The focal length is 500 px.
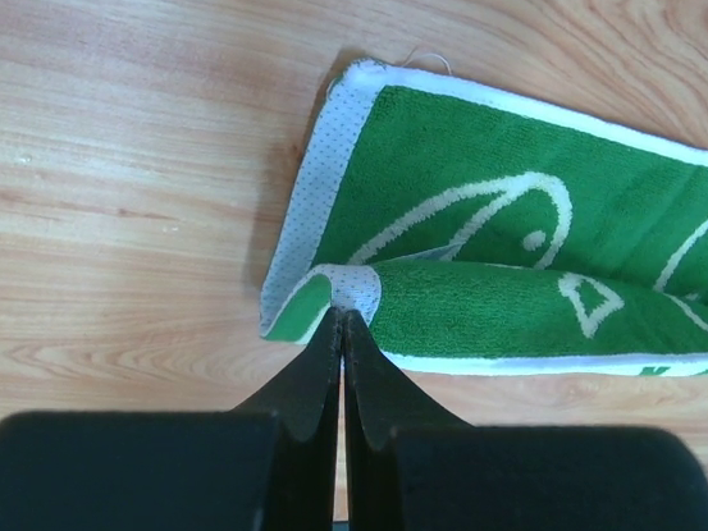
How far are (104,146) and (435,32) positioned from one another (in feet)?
0.384

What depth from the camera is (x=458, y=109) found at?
0.587 ft

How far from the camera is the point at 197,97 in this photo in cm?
16.1

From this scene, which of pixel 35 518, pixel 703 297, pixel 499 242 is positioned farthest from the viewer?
pixel 703 297

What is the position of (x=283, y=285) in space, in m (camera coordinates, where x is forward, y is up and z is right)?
(0.215, -0.009, -0.030)

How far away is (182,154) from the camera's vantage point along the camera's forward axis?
0.172 m

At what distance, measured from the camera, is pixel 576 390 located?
32.8cm

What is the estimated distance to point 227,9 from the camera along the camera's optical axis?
14.6cm

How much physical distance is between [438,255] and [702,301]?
17.7 centimetres

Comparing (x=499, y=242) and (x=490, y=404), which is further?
(x=490, y=404)

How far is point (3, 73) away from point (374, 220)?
0.133 metres

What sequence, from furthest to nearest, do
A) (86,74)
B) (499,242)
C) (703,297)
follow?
(703,297)
(499,242)
(86,74)

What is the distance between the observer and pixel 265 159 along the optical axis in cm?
17.9

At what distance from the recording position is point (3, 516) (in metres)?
0.030

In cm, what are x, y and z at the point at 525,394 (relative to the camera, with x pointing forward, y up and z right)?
(31.9, -8.2, 10.9)

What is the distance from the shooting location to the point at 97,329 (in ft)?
0.704

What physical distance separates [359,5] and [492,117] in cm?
6.4

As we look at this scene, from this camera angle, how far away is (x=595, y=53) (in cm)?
17.9

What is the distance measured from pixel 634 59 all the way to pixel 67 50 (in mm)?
194

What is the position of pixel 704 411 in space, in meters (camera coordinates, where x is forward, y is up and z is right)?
(0.388, -0.112, 0.271)

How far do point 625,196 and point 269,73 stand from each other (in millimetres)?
165

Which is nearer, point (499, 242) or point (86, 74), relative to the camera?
point (86, 74)

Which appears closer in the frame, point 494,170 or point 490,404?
point 494,170
